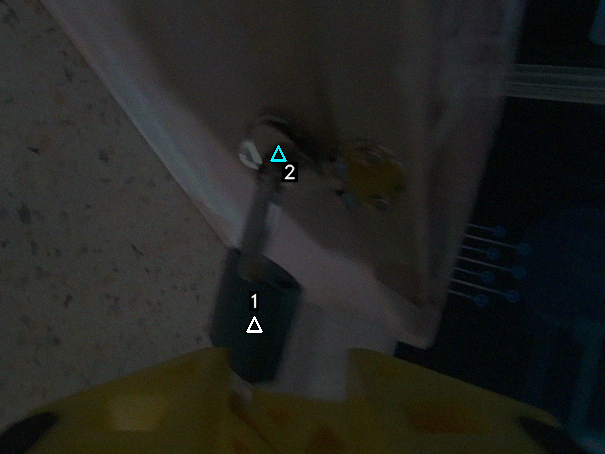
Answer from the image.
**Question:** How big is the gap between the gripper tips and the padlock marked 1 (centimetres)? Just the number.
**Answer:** 1.5

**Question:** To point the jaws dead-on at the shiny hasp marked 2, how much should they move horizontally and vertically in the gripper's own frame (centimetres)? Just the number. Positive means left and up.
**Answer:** (+0.2, +4.1)

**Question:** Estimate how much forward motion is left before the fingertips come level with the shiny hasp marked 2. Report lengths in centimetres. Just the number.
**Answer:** 2.5

